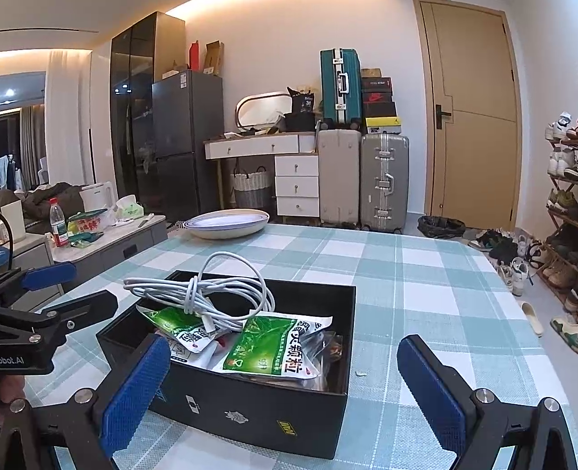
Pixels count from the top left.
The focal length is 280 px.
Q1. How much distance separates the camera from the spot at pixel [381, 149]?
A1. 1.78 m, roughly.

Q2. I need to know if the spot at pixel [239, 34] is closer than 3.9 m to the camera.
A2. yep

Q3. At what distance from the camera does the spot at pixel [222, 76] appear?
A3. Maybe 2.45 m.

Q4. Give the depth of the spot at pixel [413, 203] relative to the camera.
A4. The spot at pixel [413, 203] sits about 2.29 m away.

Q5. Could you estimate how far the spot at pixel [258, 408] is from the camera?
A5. The spot at pixel [258, 408] sits about 0.13 m away.

